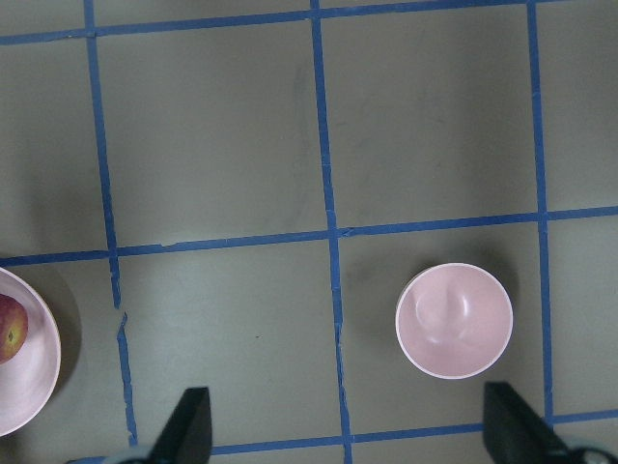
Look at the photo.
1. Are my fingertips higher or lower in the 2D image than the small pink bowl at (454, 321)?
lower
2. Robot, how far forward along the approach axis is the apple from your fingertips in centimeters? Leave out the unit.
28.4
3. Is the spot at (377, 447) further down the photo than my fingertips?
yes
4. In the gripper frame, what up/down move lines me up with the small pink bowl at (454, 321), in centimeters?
down: 7.7
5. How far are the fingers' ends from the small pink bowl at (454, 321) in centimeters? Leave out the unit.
37.9
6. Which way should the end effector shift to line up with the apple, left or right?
left
